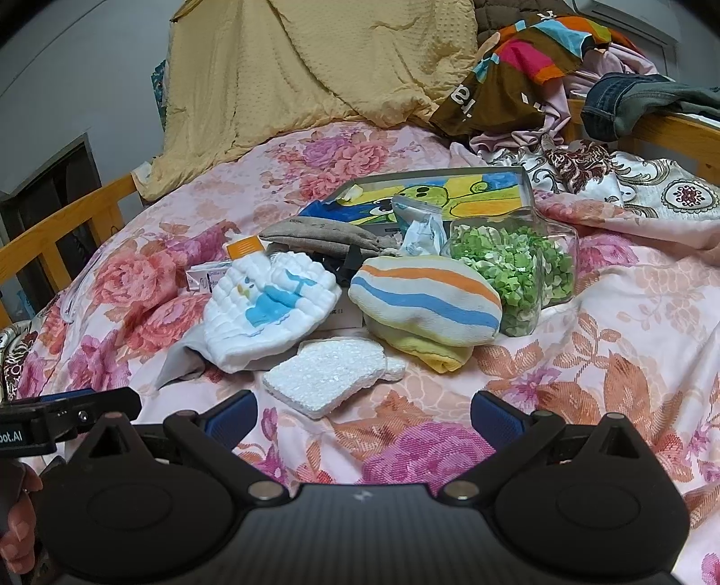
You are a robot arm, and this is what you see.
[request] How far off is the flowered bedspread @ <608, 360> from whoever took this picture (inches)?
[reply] 7.4 in
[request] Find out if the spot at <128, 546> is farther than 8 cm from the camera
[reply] No
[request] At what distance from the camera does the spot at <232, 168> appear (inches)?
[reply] 32.0 in
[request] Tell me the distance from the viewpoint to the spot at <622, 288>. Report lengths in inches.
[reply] 9.6 in
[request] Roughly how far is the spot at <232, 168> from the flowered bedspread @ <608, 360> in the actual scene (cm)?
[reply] 92.9 cm
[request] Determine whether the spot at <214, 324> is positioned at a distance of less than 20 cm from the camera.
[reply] No
